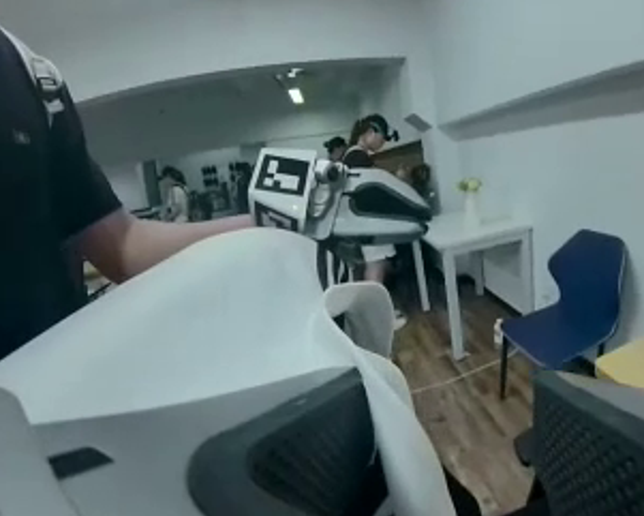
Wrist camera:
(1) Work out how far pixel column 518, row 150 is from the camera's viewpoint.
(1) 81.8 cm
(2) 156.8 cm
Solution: 2
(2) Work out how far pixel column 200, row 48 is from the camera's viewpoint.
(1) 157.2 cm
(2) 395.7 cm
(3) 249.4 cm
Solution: 3
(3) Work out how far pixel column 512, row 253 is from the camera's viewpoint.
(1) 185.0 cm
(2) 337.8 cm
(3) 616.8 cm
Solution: 1
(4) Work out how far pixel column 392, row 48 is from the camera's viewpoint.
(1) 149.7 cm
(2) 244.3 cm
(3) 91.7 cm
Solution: 2
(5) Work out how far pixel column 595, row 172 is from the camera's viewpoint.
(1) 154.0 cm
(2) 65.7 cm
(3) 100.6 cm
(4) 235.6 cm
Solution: 3
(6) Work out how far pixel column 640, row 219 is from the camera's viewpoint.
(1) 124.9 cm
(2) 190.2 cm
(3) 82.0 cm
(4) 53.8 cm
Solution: 3
